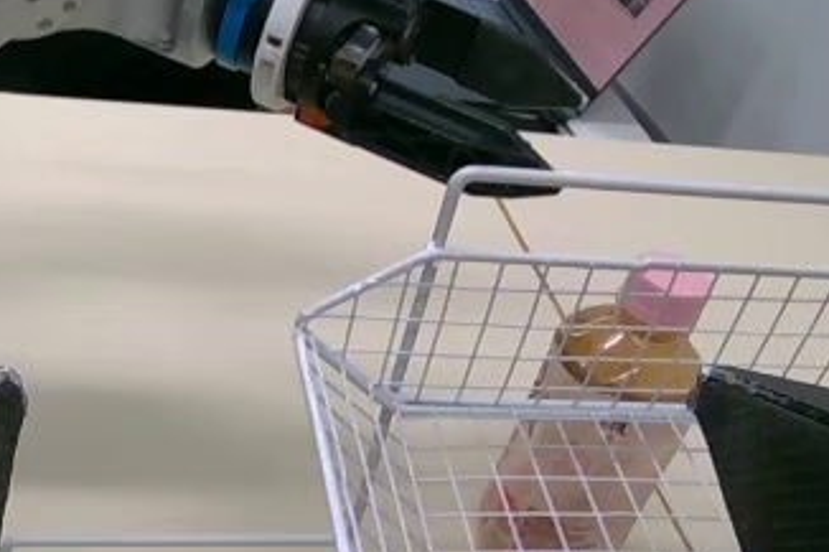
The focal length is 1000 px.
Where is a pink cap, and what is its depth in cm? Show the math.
Position in the image: (667, 296)
Edges: (622, 290), (705, 303)
Span in the image = √((705 − 622)² + (303 − 290)²) = 84 px
Actual span ≈ 3.0 cm
Depth = focal length × actual span / span in the image = 1000 × 3.0 / 84 = 35.7 cm
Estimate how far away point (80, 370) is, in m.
0.491
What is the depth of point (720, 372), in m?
0.098
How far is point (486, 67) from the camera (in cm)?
37.8
